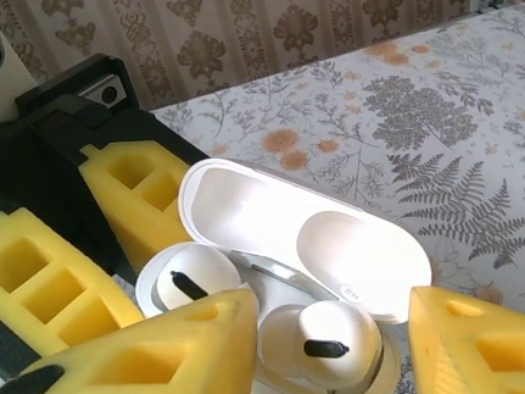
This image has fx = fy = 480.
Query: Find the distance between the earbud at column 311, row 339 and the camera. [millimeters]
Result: 86 mm
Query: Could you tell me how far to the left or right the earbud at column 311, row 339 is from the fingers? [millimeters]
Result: left: 4 mm
